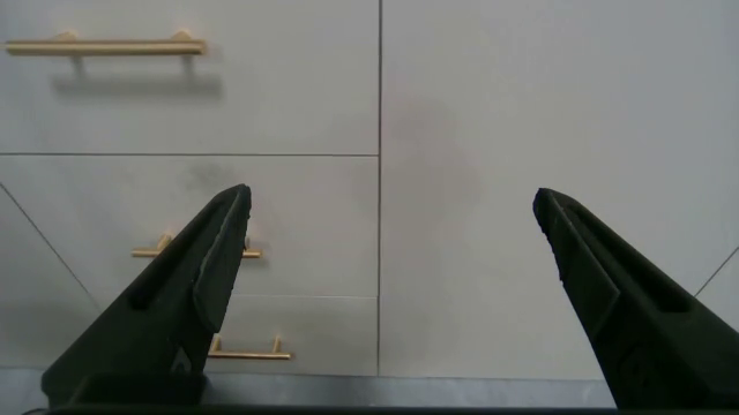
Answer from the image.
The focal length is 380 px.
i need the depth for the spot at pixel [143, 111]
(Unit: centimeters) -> The depth is 32.4 centimeters.
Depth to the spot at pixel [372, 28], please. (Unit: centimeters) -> Estimated at 27.5 centimeters.
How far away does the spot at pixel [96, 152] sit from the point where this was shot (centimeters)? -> It's about 35.5 centimeters away.
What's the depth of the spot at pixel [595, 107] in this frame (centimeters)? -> 32.2 centimeters.
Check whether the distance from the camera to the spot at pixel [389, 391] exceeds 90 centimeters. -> No
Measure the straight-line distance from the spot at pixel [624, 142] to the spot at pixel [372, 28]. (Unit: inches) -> 10.1 inches or so.
